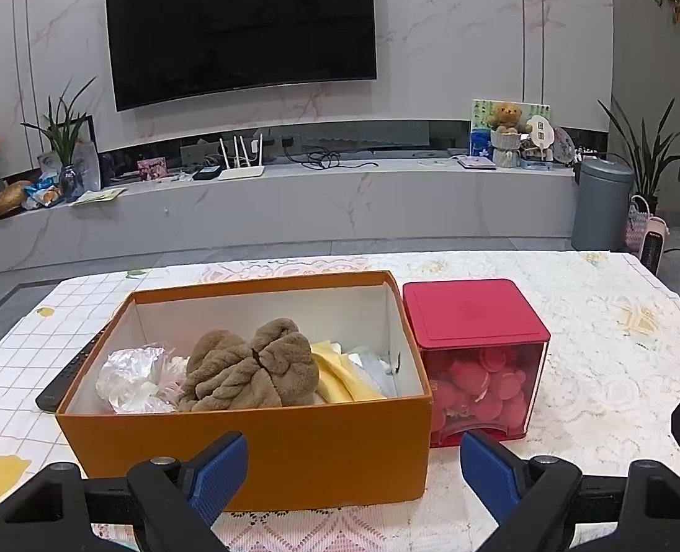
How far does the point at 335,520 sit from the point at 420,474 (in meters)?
0.079

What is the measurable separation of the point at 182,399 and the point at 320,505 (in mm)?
145

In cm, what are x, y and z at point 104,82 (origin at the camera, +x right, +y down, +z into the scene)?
(-107.2, -91.9, 181.1)

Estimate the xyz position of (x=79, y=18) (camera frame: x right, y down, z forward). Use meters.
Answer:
(-1.195, -1.229, 1.663)

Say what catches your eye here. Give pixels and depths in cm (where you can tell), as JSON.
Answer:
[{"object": "table", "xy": [632, 348], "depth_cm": 50.3}, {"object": "yellow cloth", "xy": [344, 376], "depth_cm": 38.7}, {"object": "red-lidded container", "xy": [477, 361], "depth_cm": 36.9}, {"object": "orange box", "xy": [254, 460]}, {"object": "brown plush cloth", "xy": [254, 370], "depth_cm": 35.4}]

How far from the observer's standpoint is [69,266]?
1.948 metres

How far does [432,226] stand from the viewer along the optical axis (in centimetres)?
189.0

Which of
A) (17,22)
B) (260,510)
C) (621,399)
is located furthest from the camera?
(17,22)

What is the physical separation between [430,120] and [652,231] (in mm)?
1043

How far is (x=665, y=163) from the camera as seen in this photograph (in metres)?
1.707

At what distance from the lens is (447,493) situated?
1.167 ft

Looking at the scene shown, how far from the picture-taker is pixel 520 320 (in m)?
0.375

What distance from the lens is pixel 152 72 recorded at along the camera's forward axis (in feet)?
5.712

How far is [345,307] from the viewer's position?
489 millimetres

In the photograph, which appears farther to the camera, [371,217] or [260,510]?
[371,217]

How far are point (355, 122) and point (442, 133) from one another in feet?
1.266

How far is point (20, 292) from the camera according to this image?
1742mm

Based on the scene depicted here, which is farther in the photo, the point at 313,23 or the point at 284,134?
the point at 284,134
